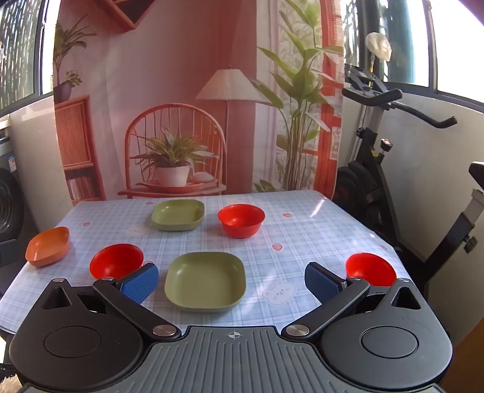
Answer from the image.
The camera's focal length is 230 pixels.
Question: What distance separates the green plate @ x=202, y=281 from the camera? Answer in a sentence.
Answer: The picture puts the green plate @ x=202, y=281 at a depth of 16.7 inches.

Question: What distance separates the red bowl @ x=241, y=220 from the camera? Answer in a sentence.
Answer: The picture puts the red bowl @ x=241, y=220 at a depth of 24.4 inches.

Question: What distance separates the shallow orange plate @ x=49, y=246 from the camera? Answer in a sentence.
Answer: The picture puts the shallow orange plate @ x=49, y=246 at a depth of 19.5 inches.

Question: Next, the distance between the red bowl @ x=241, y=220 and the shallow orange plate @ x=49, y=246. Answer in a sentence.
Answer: A straight line from the red bowl @ x=241, y=220 to the shallow orange plate @ x=49, y=246 would be 22.6 inches long.

